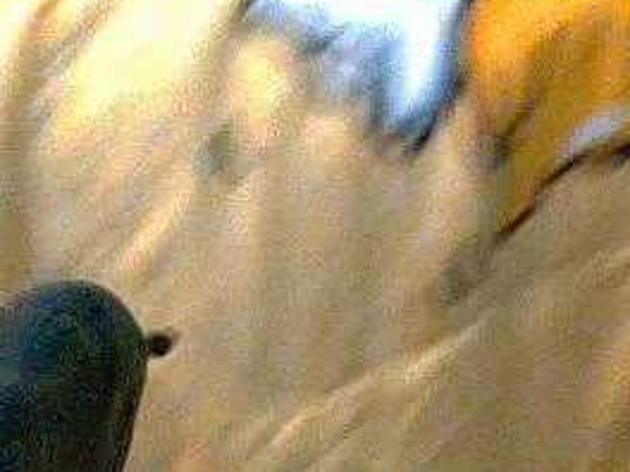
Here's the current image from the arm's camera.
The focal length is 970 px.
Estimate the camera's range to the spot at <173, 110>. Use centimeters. 40.9
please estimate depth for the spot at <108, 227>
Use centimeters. 39.7
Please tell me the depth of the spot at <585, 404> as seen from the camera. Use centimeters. 51.5
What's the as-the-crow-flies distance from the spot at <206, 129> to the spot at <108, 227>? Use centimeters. 5.7
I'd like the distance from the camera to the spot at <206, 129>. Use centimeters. 41.1
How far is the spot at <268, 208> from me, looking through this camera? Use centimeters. 41.4
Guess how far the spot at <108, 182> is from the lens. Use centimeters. 39.8
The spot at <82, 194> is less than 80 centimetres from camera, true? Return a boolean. true
